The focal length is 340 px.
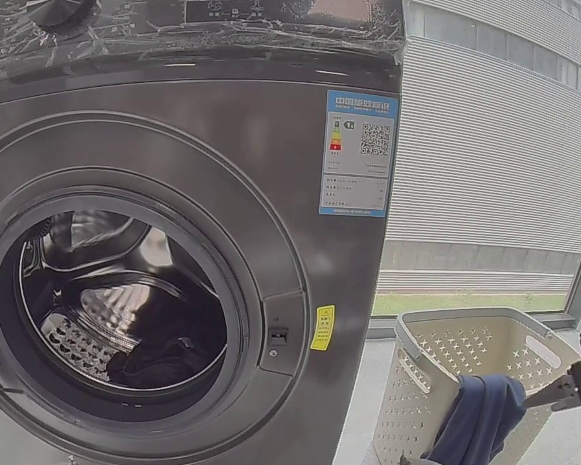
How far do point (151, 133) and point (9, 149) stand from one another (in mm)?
145

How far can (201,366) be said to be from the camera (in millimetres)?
434

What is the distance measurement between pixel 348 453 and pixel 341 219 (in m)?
0.653

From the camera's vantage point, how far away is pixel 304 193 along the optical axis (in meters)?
0.307

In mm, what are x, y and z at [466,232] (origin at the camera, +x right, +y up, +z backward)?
(684, 19, -1273)

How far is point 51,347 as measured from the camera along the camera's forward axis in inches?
15.30

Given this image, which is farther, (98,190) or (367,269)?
(367,269)

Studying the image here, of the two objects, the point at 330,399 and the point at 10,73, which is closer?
the point at 10,73

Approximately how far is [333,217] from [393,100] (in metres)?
0.119

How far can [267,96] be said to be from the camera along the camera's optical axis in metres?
0.279

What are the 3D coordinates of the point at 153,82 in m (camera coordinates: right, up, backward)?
(-0.109, 0.129, -0.261)

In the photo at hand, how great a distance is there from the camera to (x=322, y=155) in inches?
11.82

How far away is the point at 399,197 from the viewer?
3.891 feet

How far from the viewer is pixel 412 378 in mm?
567

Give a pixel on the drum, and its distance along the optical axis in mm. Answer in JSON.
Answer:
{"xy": [155, 358], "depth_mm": 437}

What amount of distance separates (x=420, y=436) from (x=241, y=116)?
0.597 metres

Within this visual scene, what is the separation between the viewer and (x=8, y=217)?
271 mm

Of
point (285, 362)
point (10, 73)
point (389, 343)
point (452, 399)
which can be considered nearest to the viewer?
point (10, 73)
